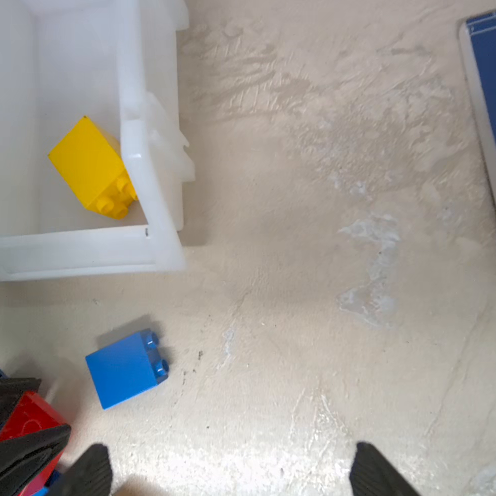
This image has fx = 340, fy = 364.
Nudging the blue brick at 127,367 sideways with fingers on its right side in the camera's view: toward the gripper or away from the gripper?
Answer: Away from the gripper
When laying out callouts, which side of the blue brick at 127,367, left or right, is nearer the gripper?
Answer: Right
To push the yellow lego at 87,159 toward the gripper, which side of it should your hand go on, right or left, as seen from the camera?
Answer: Left
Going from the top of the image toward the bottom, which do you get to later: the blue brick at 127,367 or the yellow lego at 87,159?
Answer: The blue brick
